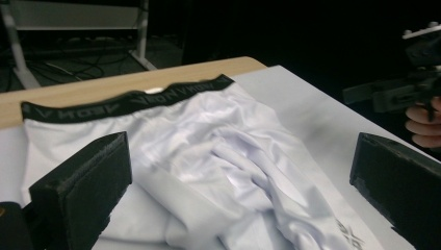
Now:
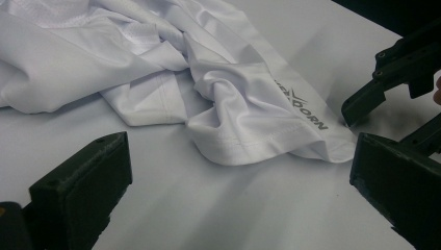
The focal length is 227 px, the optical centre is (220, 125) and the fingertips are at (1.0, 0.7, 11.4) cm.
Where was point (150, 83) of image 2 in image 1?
[245, 222]
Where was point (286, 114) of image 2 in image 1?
out of view
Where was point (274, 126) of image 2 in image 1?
out of view
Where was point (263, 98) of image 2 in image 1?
[334, 248]
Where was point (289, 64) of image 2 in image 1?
[344, 197]
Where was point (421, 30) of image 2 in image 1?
out of view
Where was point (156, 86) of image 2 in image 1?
[249, 224]
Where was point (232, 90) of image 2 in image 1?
[312, 242]
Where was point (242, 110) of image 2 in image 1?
out of view
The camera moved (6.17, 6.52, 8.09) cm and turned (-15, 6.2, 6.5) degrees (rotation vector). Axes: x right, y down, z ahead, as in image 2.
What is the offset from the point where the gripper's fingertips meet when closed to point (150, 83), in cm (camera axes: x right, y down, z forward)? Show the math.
Match in image 1: (245, 222)
Lens distortion: small
With the camera's turn undone = (245, 222) rotated by (15, -6.2, -6.5) degrees = (226, 155)
Parallax in x = 226 - 150 = 76 px
Pixels from centre = 226 - 220 = 6 px
Depth = (focal length * move right - pixels from centre * move ahead) / parallax = (227 * 6.17 - 6 * 8.09) / 76 = (1400.59 - 48.54) / 76 = 1352.05 / 76 = 17.8 cm
Right of the camera = (x - centre x) * depth / focal length = (150 - 220) * 17.8 / 227 = -5.5 cm
Down from the camera = (y - centre y) * depth / focal length = (83 - 125) * 17.8 / 227 = -3.3 cm
From the fingertips = (right, down, depth) - fingertips = (-5.5, -3.3, 17.8) - (1.0, 0.7, 11.4) = (-6.5, -4.0, 6.4) cm
Between the fingers? no
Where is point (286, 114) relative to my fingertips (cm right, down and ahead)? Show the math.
Match in image 1: out of view, so can't triangulate
Estimated depth ~ 16.1 cm
Right of the camera = (x - centre x) * depth / focal length = (286 - 220) * 16.1 / 227 = 4.7 cm
Down from the camera = (y - centre y) * depth / focal length = (114 - 125) * 16.1 / 227 = -0.8 cm
From the fingertips = (right, down, depth) - fingertips = (4.7, -0.8, 16.1) - (1.0, 0.7, 11.4) = (3.7, -1.5, 4.7) cm
Between the fingers? no
